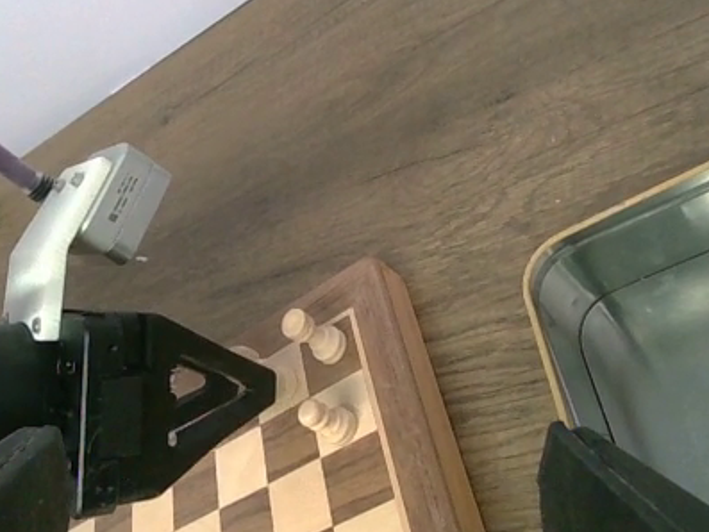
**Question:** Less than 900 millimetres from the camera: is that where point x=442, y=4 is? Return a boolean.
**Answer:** true

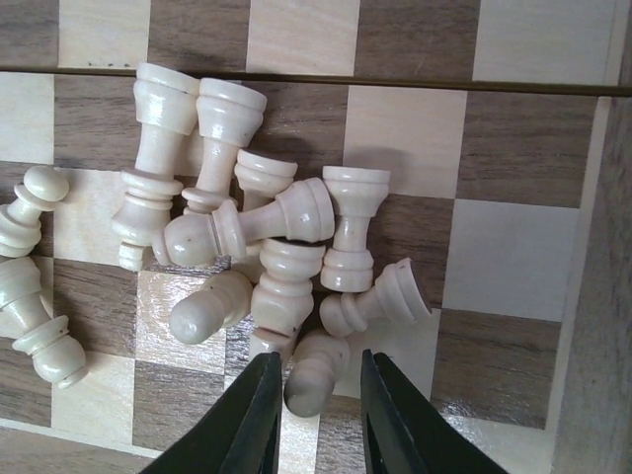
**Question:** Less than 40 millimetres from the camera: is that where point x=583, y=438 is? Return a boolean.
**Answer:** false

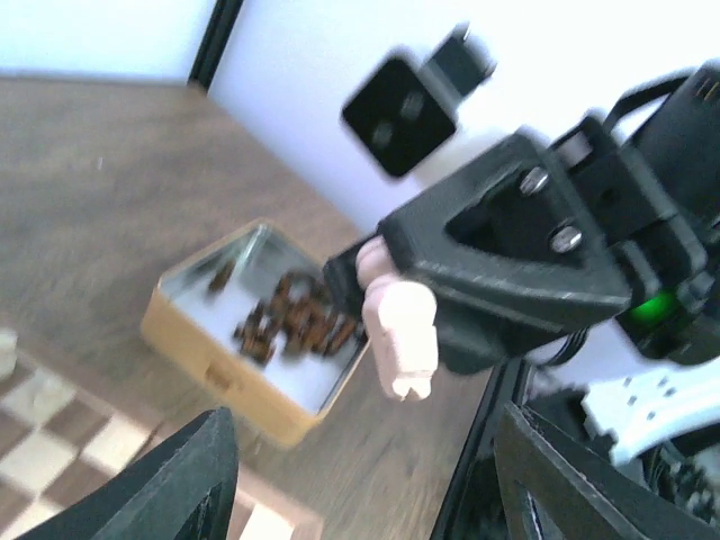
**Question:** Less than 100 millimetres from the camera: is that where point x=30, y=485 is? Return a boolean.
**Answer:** false

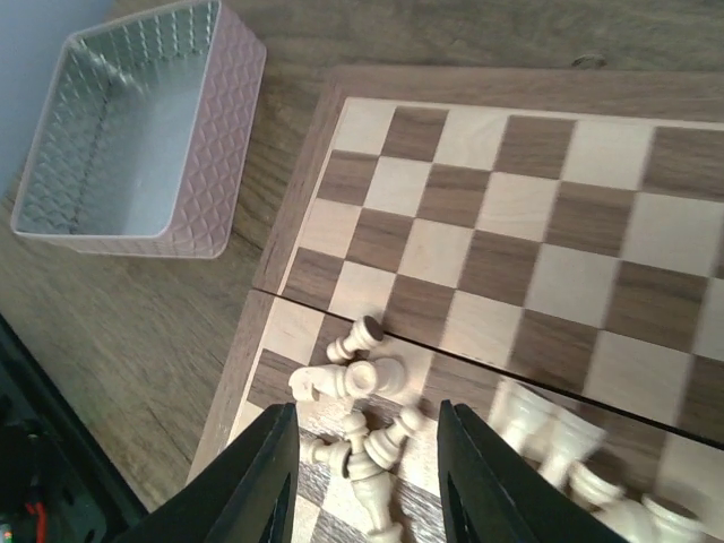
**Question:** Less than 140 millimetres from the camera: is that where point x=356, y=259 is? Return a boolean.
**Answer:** false

